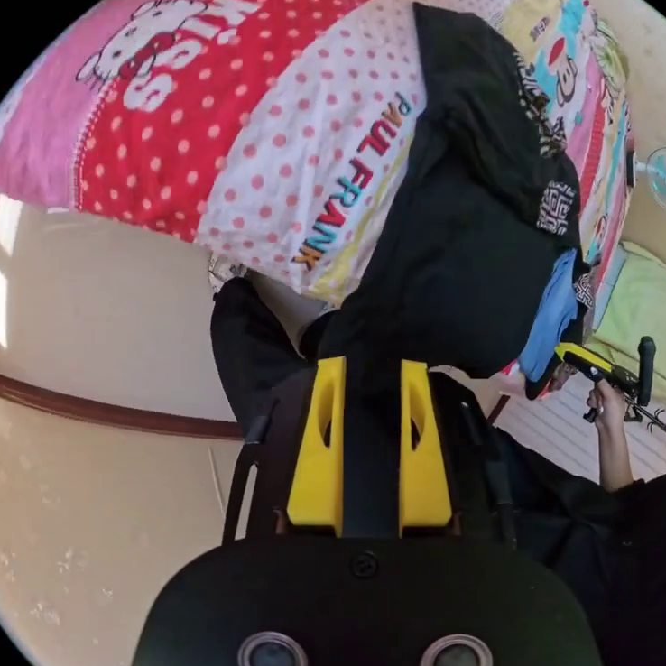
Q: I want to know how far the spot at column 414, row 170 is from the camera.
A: ~161 millimetres.
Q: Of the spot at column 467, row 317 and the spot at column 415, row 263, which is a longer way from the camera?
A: The spot at column 467, row 317.
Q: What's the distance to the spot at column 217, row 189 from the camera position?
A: ~130 millimetres.
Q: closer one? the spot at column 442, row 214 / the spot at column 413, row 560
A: The spot at column 413, row 560.
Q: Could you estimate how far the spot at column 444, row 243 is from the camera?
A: ~217 millimetres.
